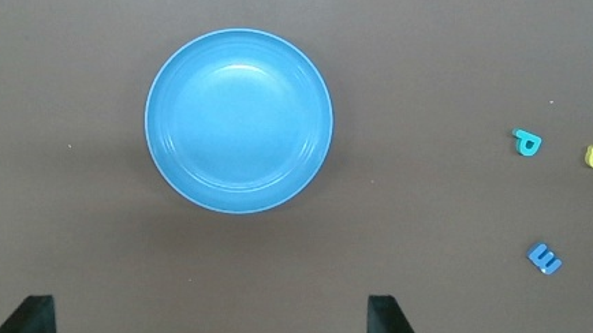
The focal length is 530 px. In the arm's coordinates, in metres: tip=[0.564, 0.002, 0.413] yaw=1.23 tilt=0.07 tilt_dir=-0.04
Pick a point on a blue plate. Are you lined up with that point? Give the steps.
Blue plate: at (237, 111)
Spot straight below the gripper: (229, 106)
Gap right in the image ≈ 0.008 m
Gap up in the image ≈ -0.006 m
Image right, in the arm's axes = (cos(yaw), sin(yaw)) = (cos(1.23), sin(1.23)) = (0.334, 0.942)
Image up, in the arm's axes = (-sin(yaw), cos(yaw)) = (-0.942, 0.334)
Move = gap right × image right + gap up × image up = 0.008 × (0.334, 0.942) + (-0.006) × (-0.942, 0.334) = (0.008, 0.006) m
Target = tip + move = (0.564, 0.002) + (0.008, 0.006) = (0.572, 0.008) m
Length of the move = √(0.008² + 0.006²) = 0.010 m
Lined up (within 0.02 m)? 0.010 < 0.02, so yes
